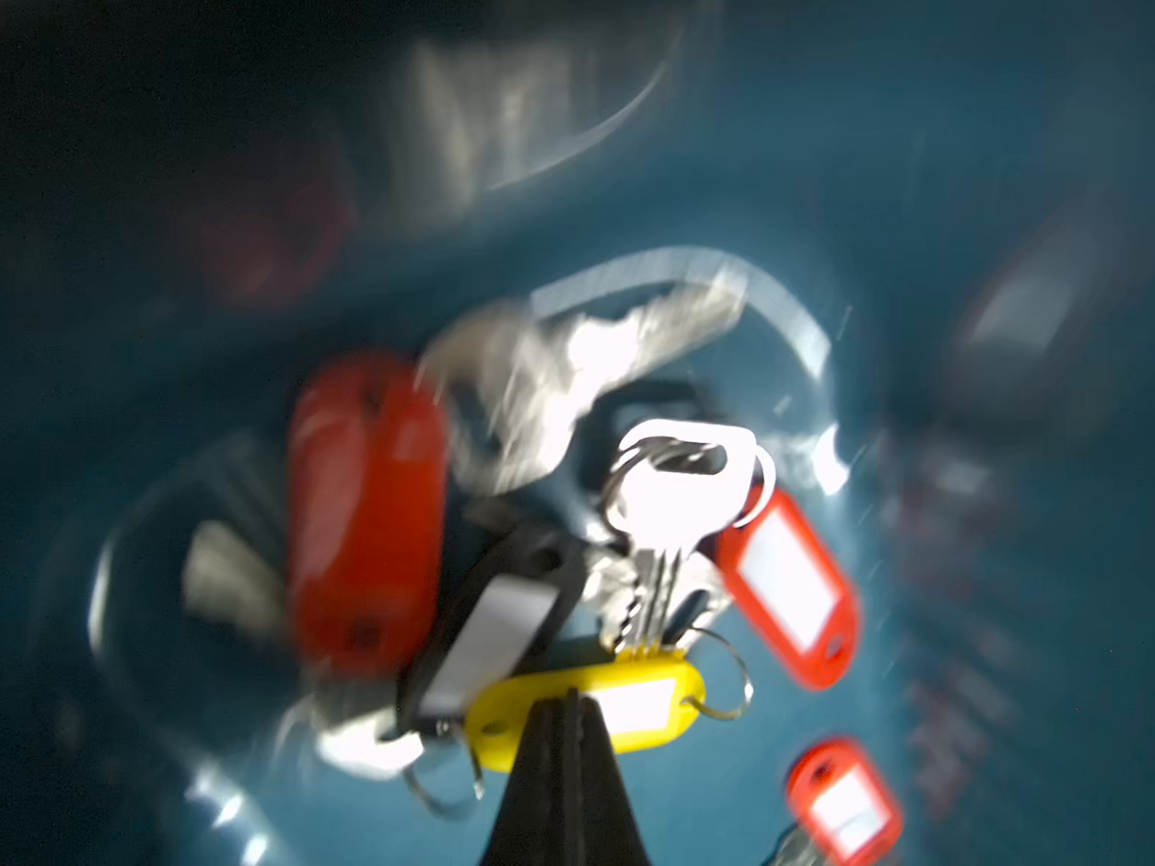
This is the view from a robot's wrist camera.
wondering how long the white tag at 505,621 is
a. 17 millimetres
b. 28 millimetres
b.
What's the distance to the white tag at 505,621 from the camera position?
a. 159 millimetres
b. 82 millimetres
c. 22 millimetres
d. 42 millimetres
b.
